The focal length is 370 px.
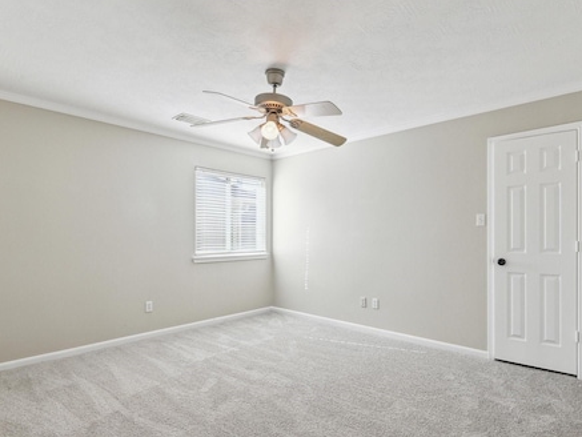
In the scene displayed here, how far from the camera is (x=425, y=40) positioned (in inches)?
94.5

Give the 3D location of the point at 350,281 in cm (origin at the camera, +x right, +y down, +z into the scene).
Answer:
(79, 83, 469)

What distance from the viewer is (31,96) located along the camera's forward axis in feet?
11.8

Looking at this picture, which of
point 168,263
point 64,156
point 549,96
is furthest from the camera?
point 168,263

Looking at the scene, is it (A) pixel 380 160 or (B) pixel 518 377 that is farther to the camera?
(A) pixel 380 160

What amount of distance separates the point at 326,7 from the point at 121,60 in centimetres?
159

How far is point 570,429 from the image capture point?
2156mm

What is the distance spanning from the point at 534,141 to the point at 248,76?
102 inches

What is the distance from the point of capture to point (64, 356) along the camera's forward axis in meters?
3.67

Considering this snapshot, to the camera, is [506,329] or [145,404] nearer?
[145,404]

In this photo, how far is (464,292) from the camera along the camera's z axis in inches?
144

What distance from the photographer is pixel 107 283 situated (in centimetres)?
405

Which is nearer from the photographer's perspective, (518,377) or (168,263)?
(518,377)

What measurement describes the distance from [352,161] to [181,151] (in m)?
2.17

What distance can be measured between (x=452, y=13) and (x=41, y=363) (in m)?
4.38

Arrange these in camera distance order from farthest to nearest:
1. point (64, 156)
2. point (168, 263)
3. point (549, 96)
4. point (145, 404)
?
point (168, 263) → point (64, 156) → point (549, 96) → point (145, 404)

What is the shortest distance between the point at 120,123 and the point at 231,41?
2.27m

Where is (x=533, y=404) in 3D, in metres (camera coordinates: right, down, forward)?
(1.77, 1.36, 2.50)

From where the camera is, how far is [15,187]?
351 centimetres

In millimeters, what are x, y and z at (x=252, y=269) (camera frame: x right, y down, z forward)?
(-558, 777, 5452)

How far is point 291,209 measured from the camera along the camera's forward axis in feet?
18.0

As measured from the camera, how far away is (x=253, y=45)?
2.53 m

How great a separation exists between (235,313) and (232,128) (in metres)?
2.53
